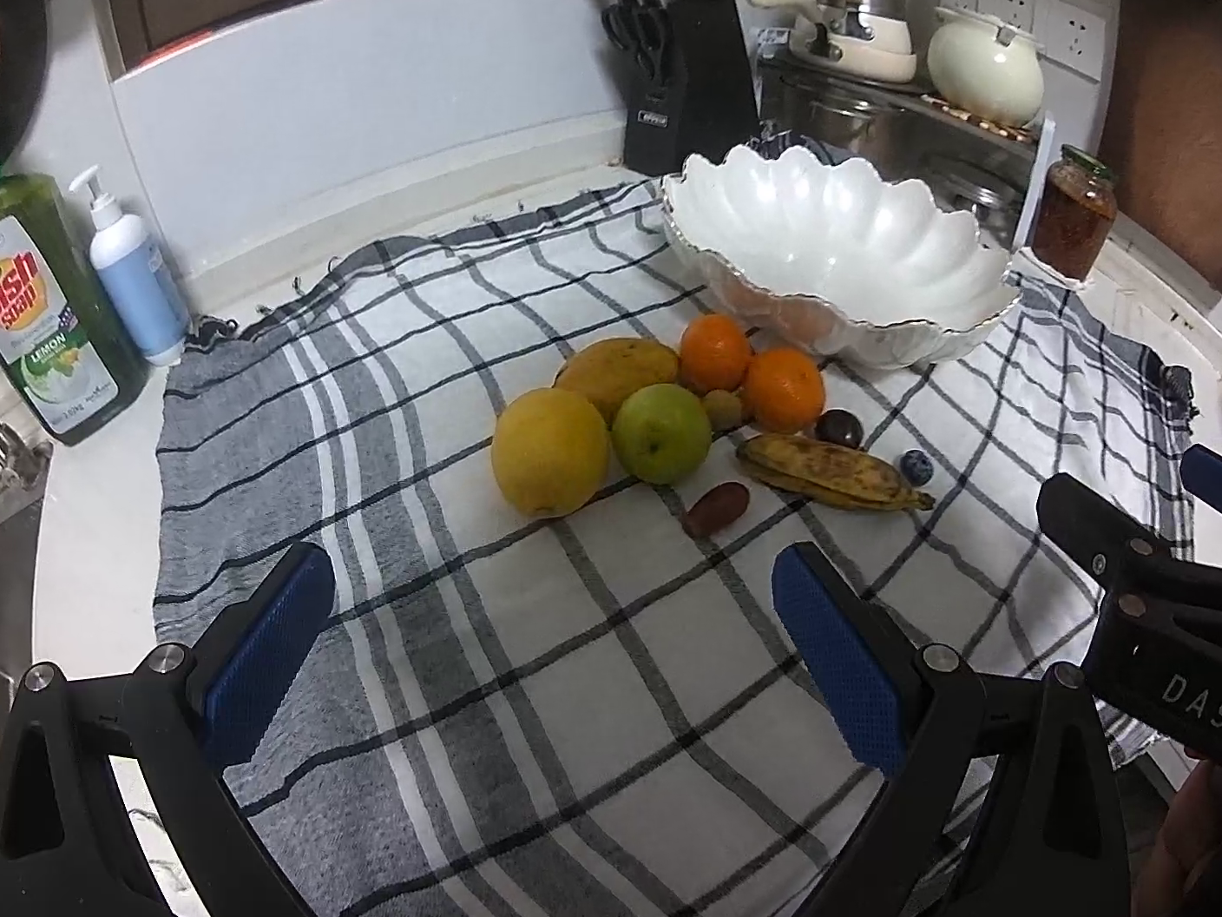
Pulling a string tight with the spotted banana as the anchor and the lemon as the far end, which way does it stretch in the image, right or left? left
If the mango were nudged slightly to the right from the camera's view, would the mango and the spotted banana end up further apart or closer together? closer together
